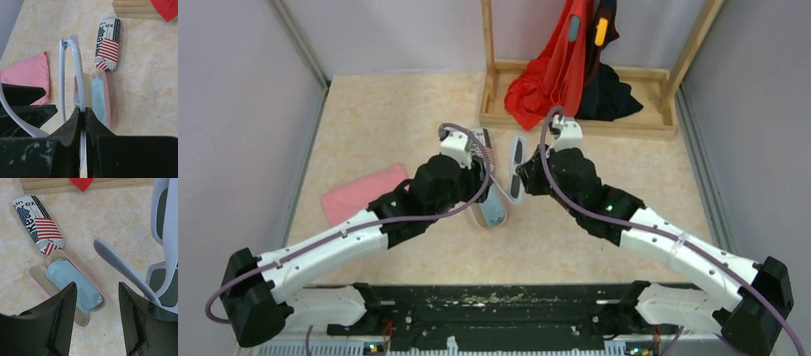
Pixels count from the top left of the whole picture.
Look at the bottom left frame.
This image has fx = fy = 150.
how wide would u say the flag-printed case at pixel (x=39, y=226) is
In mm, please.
61mm
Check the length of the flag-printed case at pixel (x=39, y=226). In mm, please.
147mm
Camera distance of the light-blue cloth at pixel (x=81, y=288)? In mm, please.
326mm
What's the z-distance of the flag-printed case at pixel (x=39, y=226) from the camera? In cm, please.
31.2cm
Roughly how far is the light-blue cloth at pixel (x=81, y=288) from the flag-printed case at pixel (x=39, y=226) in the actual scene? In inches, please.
6.5in
